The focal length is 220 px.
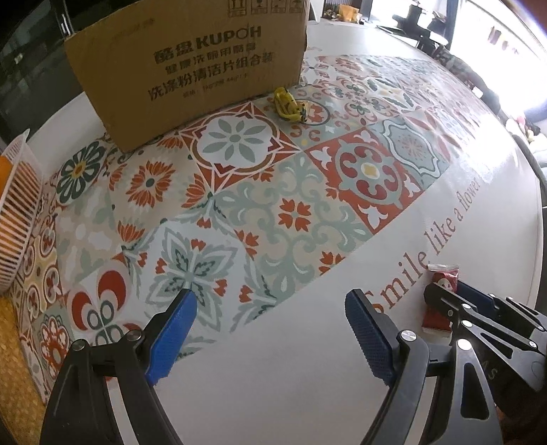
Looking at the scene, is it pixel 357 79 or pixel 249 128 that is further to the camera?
pixel 357 79

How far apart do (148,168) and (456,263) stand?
1.054ft

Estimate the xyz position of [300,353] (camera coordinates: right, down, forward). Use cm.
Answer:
(1.8, 8.8, 12.7)

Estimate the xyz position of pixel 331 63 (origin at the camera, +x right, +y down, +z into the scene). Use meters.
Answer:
(0.102, -0.279, 0.297)

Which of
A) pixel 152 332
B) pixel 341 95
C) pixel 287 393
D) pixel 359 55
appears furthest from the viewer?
pixel 359 55

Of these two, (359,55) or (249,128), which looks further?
(359,55)

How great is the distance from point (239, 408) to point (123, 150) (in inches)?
9.99

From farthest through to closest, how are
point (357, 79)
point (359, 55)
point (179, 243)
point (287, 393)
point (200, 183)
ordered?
point (359, 55)
point (357, 79)
point (200, 183)
point (179, 243)
point (287, 393)

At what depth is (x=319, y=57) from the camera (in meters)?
0.308

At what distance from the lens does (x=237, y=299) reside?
14.1 cm

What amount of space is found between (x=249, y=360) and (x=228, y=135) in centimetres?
19.8

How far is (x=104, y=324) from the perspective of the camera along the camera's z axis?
123mm

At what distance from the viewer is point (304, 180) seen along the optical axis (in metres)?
0.183

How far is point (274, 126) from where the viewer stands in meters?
0.211

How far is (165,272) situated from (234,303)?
5.8cm

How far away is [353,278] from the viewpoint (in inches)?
5.91

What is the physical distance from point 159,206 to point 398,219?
0.210 m

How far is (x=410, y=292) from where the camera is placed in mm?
146

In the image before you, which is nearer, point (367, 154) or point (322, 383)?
point (322, 383)

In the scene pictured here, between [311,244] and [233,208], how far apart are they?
67 millimetres

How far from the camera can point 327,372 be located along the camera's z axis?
121mm

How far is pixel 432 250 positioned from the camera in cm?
16.2

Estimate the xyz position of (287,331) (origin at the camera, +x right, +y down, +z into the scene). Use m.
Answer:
(0.010, 0.073, 0.133)
